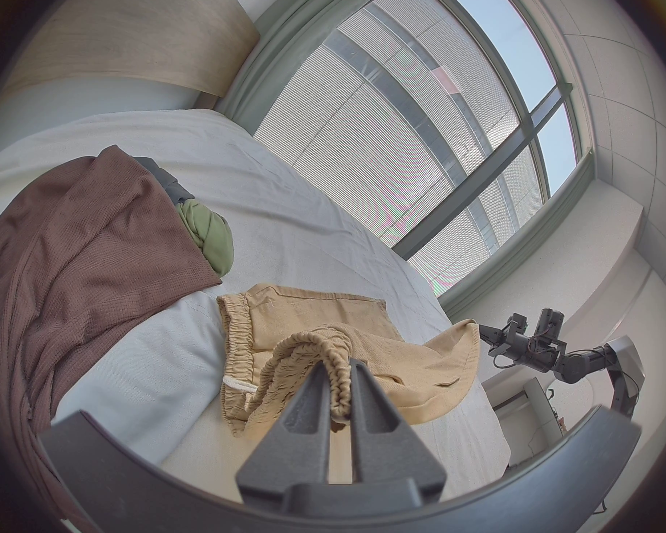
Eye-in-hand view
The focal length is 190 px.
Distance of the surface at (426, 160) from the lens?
The distance between the lens and the surface at (426, 160) is 108.9 cm.
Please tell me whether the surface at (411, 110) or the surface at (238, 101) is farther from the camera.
Given the surface at (411, 110) and the surface at (238, 101), the farther one from the lens is the surface at (411, 110).
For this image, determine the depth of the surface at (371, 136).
The photo places the surface at (371, 136) at a depth of 99.1 cm.
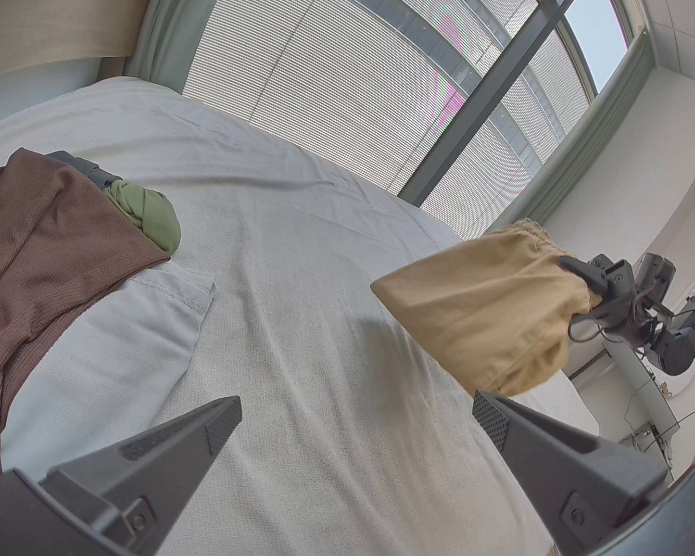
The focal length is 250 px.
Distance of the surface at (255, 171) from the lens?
The distance between the lens and the surface at (255, 171) is 56.5 cm.
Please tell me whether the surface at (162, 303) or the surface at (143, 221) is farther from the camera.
Given the surface at (162, 303) and the surface at (143, 221), the farther one from the lens is the surface at (143, 221).
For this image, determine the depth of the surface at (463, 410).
The photo places the surface at (463, 410) at a depth of 36.1 cm.
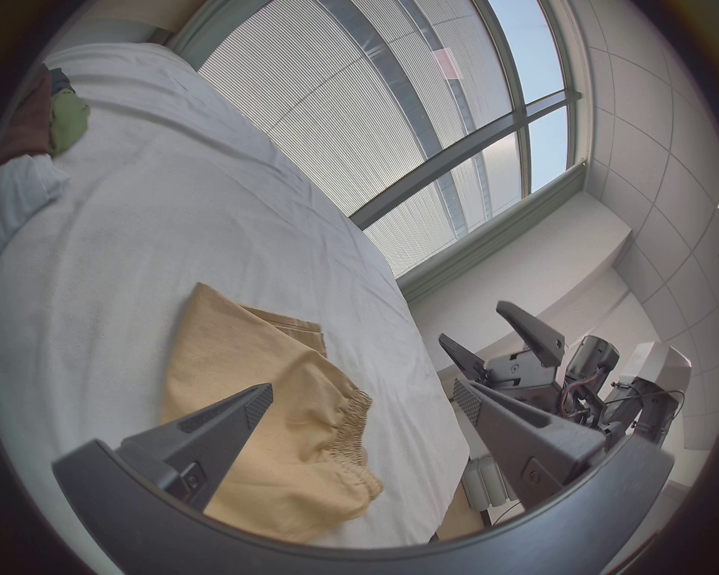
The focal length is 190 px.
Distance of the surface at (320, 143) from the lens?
The distance between the lens and the surface at (320, 143) is 94.3 cm.
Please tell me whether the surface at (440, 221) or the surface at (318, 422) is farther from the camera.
Given the surface at (440, 221) and the surface at (318, 422), the farther one from the lens is the surface at (440, 221).
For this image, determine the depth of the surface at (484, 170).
The photo places the surface at (484, 170) at a depth of 119.5 cm.
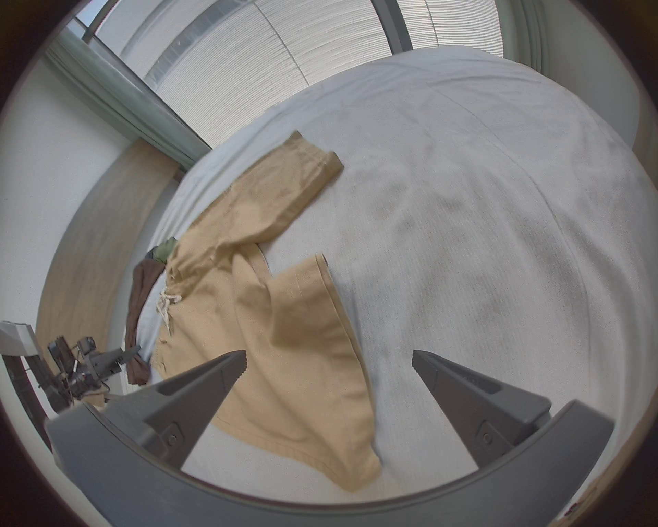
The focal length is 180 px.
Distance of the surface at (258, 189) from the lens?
The distance between the lens and the surface at (258, 189) is 31.8 cm.
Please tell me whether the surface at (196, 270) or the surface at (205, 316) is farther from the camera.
Given the surface at (196, 270) and the surface at (205, 316), the farther one from the lens is the surface at (196, 270).
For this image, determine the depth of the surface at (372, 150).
The photo places the surface at (372, 150) at a depth of 22.9 cm.
